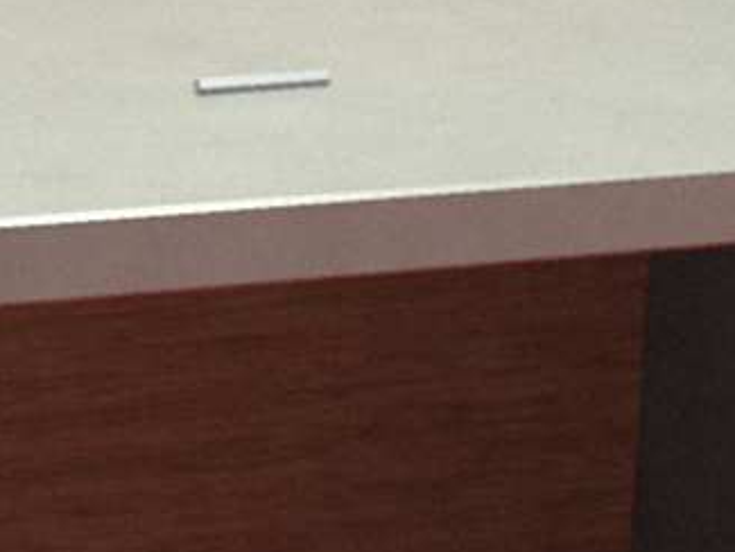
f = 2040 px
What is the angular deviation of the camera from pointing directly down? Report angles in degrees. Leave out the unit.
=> 72
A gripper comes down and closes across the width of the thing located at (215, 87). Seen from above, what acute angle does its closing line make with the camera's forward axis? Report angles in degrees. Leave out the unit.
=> 23
